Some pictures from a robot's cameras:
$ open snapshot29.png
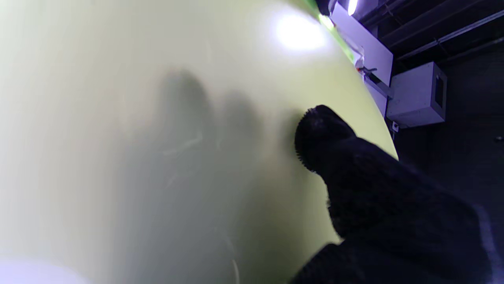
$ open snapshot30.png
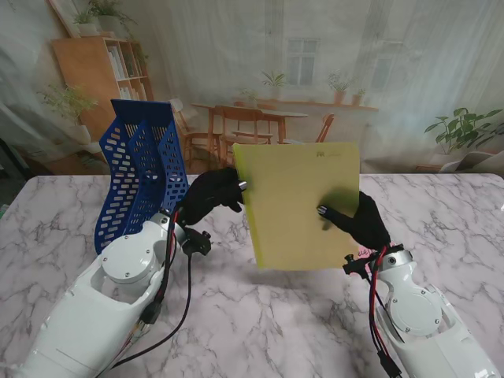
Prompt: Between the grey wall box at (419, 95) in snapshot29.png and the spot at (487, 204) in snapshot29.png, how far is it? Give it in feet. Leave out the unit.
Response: 3.5

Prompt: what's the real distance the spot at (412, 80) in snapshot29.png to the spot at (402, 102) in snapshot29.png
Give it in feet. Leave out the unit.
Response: 0.8

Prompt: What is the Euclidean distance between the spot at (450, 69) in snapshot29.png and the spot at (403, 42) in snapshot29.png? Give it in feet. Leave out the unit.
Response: 1.7

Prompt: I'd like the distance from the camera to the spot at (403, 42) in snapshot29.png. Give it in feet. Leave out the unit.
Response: 7.3

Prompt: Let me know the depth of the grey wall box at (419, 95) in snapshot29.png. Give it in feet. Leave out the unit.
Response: 6.8

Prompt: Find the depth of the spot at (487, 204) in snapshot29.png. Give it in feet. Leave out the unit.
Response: 5.1

